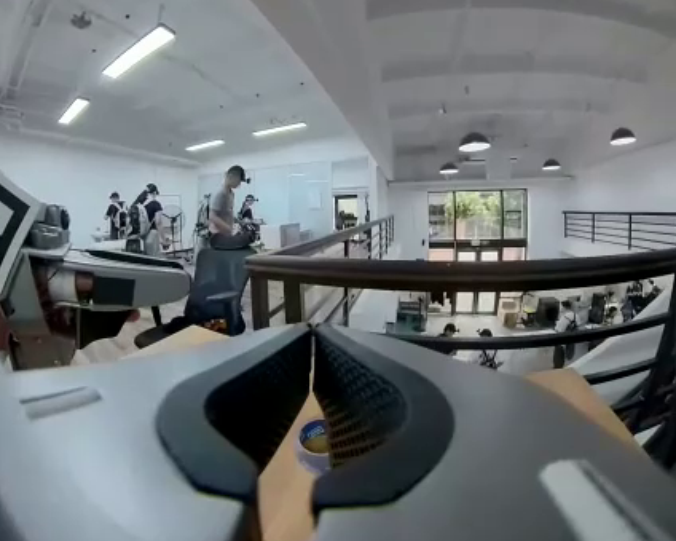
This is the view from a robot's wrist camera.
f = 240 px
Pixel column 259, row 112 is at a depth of 4.579 m.
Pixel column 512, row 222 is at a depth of 6.743 m.
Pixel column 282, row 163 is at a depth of 5.423 m.
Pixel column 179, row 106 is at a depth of 3.829 m.
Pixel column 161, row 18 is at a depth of 1.452 m.
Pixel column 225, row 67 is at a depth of 2.830 m.
